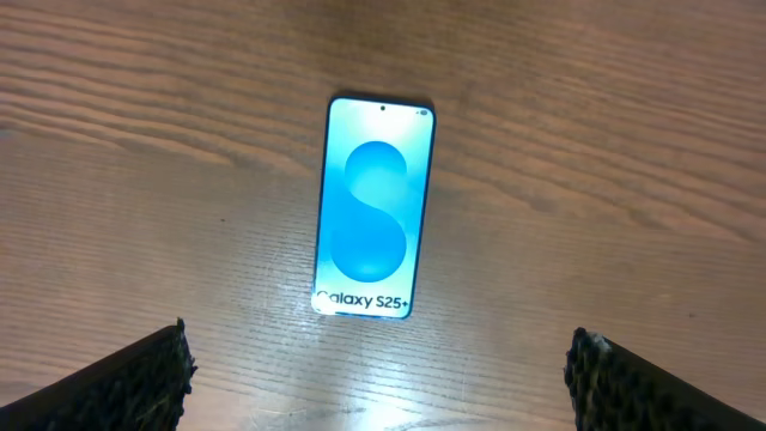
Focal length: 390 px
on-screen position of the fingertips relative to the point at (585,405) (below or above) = above
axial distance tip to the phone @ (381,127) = 19.6 centimeters
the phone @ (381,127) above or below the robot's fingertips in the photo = above
